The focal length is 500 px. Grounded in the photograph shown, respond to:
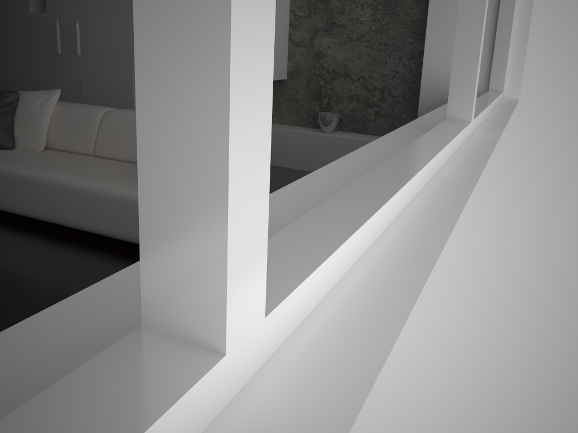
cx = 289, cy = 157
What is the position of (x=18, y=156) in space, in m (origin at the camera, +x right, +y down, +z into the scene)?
(-1.91, 0.00, 3.51)

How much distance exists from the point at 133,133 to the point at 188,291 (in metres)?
3.17

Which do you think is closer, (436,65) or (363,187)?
(363,187)

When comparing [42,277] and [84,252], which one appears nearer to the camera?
[42,277]

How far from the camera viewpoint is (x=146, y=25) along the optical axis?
467 millimetres

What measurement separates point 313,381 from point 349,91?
14.8ft

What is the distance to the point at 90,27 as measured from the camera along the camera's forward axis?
19.5 feet

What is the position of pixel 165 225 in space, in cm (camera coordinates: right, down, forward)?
(-13, 7, 50)

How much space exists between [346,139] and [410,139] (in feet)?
8.78

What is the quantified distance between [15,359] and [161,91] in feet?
1.20

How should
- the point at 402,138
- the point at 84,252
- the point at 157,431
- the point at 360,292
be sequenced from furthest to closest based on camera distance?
the point at 84,252, the point at 402,138, the point at 360,292, the point at 157,431

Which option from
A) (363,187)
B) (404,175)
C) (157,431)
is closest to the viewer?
(157,431)

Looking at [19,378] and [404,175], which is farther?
[404,175]

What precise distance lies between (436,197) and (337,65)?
380 centimetres

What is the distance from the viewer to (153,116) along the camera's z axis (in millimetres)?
483

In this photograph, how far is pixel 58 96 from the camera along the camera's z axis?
3860 mm

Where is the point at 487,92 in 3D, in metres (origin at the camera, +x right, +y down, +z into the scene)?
(1.53, -0.49, 3.82)

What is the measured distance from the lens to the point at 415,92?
4.64m

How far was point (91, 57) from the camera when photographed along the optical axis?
6011mm

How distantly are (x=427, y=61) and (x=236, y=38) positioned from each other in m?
4.09

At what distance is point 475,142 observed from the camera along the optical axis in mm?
2052

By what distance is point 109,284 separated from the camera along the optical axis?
0.75 meters

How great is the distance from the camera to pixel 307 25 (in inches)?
197
